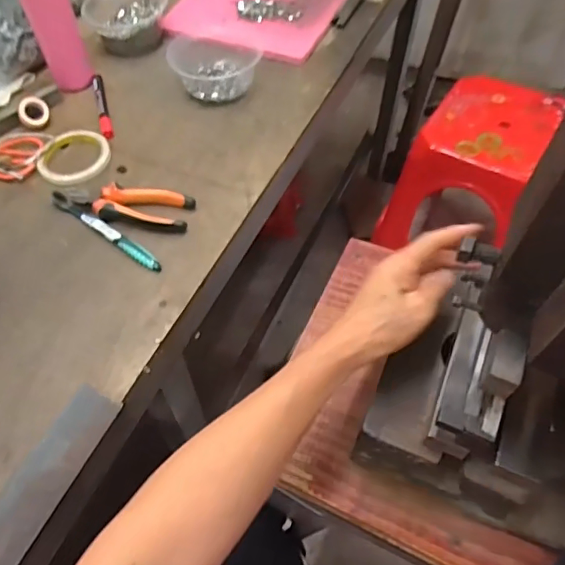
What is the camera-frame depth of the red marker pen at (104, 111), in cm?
73.4
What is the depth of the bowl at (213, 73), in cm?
74.1
